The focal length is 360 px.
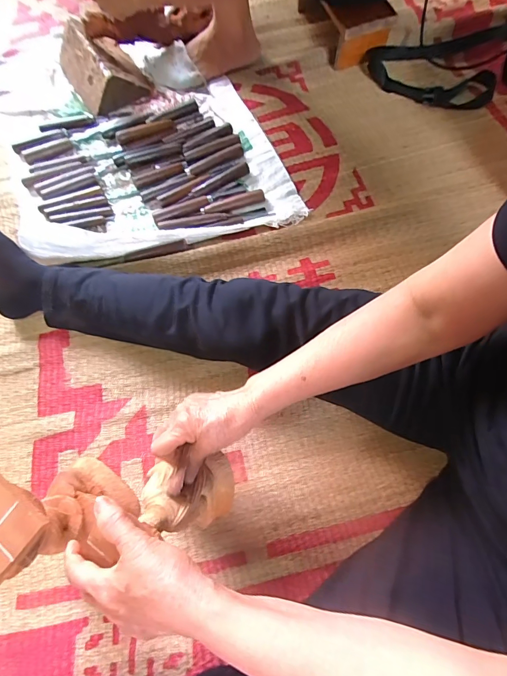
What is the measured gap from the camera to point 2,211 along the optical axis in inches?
25.80

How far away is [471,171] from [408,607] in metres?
0.675

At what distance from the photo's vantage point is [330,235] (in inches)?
24.18

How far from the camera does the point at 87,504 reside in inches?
17.81

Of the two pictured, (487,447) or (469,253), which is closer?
(469,253)

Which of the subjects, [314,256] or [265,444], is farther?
[314,256]

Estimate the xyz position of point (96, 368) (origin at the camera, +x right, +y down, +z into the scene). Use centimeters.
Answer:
(-24.3, 4.8, 56.4)

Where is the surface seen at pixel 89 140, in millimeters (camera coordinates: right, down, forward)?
(-313, -378, 696)

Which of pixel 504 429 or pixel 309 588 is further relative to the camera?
pixel 309 588

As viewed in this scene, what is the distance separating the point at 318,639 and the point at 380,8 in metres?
0.918

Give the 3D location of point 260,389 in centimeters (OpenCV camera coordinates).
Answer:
(0.7, 5.6, 39.4)

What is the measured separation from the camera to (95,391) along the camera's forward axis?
0.554 metres

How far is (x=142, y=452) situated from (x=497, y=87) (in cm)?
90.8

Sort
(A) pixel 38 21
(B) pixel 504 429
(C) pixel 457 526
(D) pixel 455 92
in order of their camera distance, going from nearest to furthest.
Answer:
(B) pixel 504 429 < (C) pixel 457 526 < (D) pixel 455 92 < (A) pixel 38 21

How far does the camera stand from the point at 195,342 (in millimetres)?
498

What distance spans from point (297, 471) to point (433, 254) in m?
0.421

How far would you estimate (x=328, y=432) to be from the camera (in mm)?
513

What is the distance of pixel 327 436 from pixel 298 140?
0.545 m

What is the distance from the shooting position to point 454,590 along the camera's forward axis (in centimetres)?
36.2

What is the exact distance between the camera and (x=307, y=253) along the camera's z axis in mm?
615

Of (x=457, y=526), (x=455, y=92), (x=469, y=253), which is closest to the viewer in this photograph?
(x=469, y=253)

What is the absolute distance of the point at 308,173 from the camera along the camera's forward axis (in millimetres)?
670

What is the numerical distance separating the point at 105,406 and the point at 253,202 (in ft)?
1.380
